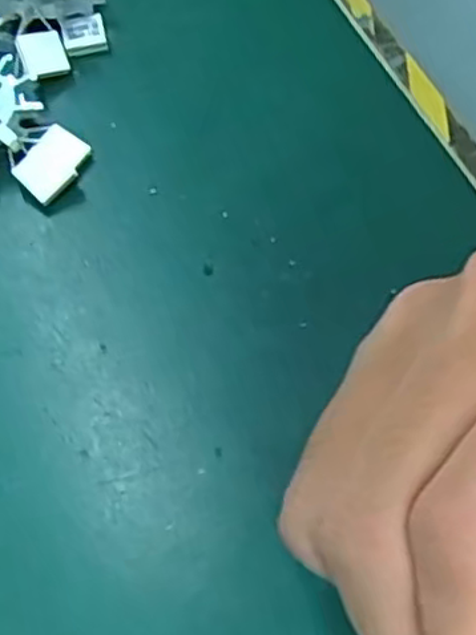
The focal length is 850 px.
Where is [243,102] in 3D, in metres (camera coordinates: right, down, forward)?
(0.002, -0.078, 0.306)

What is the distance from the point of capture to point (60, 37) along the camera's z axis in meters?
0.304

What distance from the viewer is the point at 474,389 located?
137 millimetres

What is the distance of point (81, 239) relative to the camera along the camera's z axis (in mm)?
272

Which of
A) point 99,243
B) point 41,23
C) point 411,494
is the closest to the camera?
point 411,494

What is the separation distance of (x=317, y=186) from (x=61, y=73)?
0.101m

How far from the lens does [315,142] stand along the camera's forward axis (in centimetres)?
29.2

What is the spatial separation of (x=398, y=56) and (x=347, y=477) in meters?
1.206

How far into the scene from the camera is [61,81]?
0.985 ft

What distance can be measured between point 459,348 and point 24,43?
0.218 metres

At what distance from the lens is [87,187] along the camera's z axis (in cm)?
28.1

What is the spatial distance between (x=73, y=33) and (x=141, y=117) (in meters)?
0.042

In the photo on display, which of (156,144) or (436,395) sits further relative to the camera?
(156,144)

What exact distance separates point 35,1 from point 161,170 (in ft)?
0.250

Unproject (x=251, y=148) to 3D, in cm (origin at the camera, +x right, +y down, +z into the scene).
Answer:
(0.5, -5.9, 29.3)

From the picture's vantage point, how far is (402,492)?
0.133 meters

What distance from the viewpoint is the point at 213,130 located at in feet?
0.978

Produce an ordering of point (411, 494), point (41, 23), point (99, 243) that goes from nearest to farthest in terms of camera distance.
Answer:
point (411, 494) < point (99, 243) < point (41, 23)

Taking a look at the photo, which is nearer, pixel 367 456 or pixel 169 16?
pixel 367 456

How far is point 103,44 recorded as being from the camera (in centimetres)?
31.2

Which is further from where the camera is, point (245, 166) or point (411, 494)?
point (245, 166)

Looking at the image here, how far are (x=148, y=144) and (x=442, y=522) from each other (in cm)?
20.1

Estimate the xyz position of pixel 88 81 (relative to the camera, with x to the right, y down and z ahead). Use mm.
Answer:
(-54, -85, 305)
